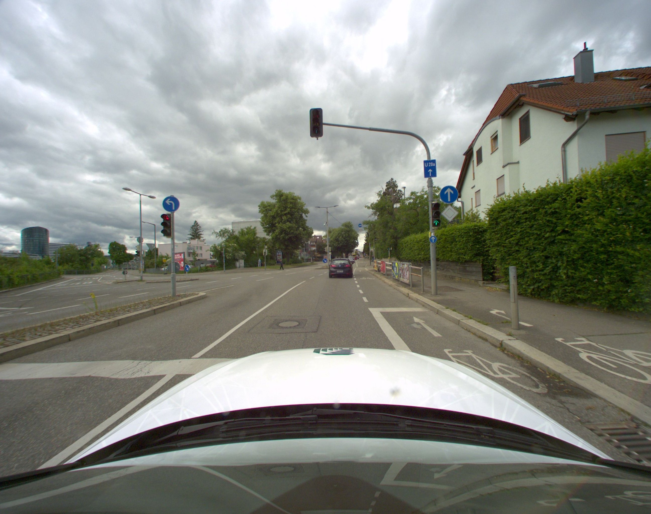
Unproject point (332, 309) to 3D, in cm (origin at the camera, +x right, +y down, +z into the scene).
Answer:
(7, 154, 707)

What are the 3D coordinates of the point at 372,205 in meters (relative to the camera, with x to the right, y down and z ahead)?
(4.05, -4.73, 23.30)

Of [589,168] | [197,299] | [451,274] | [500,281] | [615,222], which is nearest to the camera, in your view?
[615,222]

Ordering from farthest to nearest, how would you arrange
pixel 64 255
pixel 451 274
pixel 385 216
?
pixel 64 255 > pixel 385 216 > pixel 451 274

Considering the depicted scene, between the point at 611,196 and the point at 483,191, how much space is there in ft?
41.0

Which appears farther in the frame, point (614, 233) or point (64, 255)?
point (64, 255)

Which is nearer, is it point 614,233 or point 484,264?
point 614,233

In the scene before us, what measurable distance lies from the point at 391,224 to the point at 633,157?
17212 mm

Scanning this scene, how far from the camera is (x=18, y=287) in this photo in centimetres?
2175

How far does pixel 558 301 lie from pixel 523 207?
2587 mm

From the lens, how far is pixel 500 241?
7.78 meters

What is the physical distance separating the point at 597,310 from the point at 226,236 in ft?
136

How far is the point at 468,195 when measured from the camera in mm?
19485

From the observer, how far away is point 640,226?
422cm

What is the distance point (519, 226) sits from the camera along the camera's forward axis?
6853 millimetres

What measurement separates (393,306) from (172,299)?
24.2ft

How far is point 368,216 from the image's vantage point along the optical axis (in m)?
26.5

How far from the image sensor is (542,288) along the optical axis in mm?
6713

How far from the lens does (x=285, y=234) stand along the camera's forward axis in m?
45.1

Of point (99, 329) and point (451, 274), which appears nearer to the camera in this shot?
point (99, 329)

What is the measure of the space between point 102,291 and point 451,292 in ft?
64.2

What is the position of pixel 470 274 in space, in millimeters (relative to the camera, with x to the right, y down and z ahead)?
(6265, 850, 10874)

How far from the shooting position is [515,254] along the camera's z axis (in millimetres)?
7237
